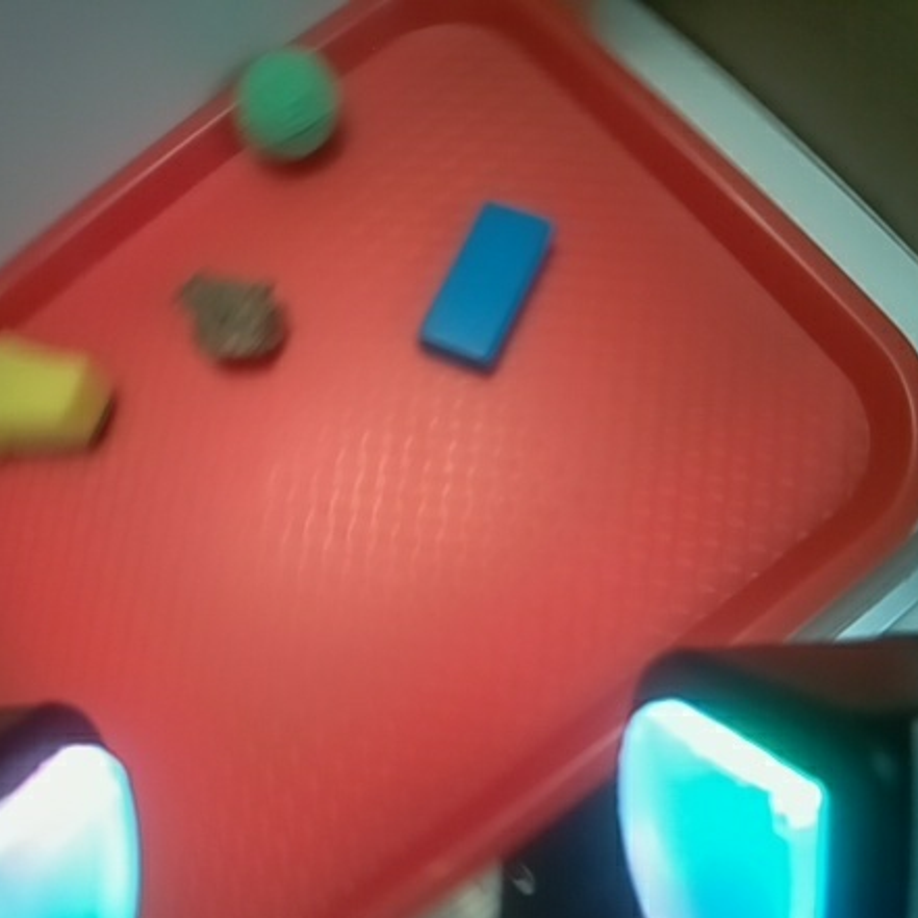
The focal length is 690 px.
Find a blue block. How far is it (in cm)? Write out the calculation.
Pixel: (490, 284)
Edges: (452, 357), (523, 211)
Apparent size = sqrt((523 - 452)**2 + (357 - 211)**2) = 162 px
Physical size ~ 6.4 cm
Distance from the camera = focal length * physical size / apparent size = 690 * 6.4 / 162 = 27.3 cm
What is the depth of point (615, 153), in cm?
27.5
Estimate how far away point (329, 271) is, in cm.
27.9
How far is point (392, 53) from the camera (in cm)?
29.4
